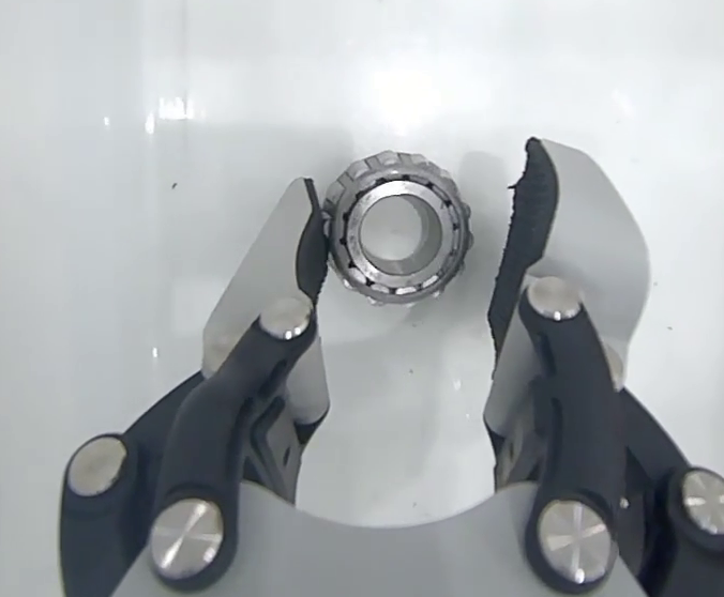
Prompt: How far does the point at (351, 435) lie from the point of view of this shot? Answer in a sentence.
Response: The camera depth at the point at (351, 435) is 15.1 cm.

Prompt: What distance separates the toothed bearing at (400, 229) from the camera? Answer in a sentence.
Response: From the lens, the toothed bearing at (400, 229) is about 12.7 cm away.

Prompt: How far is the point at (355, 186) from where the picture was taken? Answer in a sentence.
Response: Relative to the camera, the point at (355, 186) sits at a depth of 11.7 cm.

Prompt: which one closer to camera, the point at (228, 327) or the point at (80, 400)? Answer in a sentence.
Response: Measured from the camera, the closer of the point at (228, 327) and the point at (80, 400) is the point at (228, 327).

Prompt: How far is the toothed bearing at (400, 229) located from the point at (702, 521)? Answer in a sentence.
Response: Going straight from the toothed bearing at (400, 229) to the point at (702, 521) covers 8.3 cm.

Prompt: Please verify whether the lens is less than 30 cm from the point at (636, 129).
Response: yes

